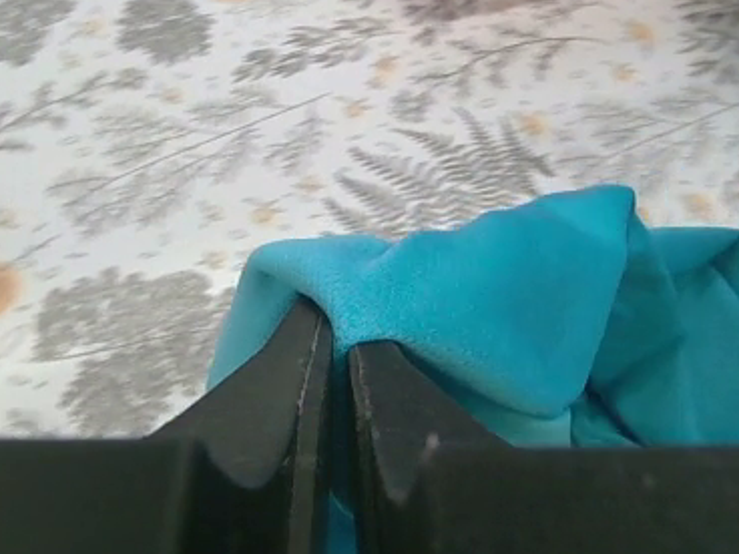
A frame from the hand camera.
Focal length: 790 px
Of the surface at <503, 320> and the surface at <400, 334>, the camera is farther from the surface at <503, 320>.
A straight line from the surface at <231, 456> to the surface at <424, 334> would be 2.4in long.
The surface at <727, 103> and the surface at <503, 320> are 16.5in apart.
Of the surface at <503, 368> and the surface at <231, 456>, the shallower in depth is the surface at <231, 456>.
